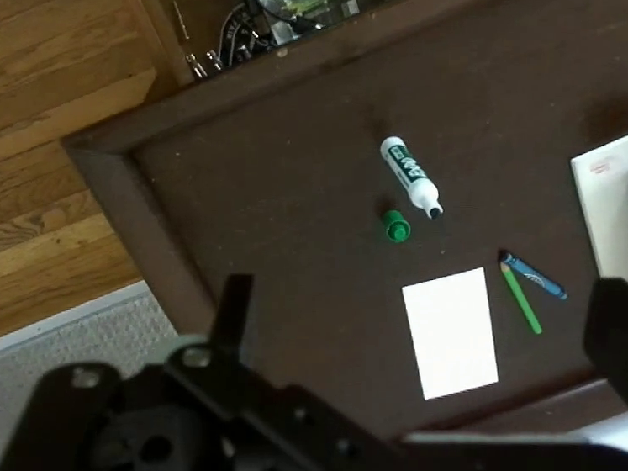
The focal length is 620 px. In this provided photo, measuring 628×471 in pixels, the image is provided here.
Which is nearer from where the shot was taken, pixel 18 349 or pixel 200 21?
pixel 200 21

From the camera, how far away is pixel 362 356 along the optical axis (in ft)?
1.808

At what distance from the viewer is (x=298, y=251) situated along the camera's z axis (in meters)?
0.495

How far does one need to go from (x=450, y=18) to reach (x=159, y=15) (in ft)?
0.726

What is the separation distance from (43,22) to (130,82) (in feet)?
0.546

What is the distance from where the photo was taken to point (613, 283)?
0.152 metres

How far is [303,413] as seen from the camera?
93 millimetres

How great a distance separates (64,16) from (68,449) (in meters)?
1.078

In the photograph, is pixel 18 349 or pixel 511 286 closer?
pixel 511 286

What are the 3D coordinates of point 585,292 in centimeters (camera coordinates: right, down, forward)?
(23.6, 4.9, 54.3)

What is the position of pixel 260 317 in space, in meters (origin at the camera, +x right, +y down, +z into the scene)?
(-0.046, 0.069, 0.520)

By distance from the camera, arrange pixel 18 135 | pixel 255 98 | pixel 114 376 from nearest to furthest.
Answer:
pixel 114 376, pixel 255 98, pixel 18 135

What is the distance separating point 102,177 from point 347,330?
0.796ft

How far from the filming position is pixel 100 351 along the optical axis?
1345 mm

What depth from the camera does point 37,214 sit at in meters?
1.181

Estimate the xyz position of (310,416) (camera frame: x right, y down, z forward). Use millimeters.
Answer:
(-1, 27, 92)

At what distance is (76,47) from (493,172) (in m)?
0.828

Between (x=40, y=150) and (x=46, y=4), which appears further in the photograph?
(x=40, y=150)

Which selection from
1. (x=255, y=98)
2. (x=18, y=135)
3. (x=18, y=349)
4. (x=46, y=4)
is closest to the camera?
(x=255, y=98)

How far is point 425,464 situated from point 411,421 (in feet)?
1.768

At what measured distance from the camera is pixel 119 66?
1.065 meters

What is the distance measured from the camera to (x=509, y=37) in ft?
1.421

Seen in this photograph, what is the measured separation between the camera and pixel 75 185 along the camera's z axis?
116.2cm
